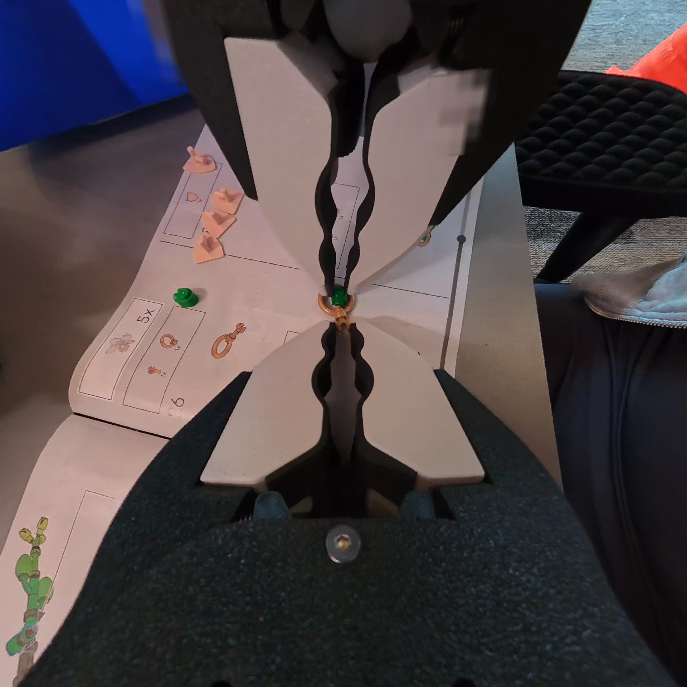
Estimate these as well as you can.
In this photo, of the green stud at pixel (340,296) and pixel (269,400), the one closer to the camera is pixel (269,400).
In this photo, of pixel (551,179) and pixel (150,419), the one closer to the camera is pixel (150,419).
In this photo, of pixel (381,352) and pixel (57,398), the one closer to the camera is pixel (381,352).
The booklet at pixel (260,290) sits 15.4 centimetres from the camera.
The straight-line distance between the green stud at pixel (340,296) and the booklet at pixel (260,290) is 4.4 centimetres.
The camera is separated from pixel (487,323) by 14.7 centimetres.
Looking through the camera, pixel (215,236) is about 16.3 centimetres away.
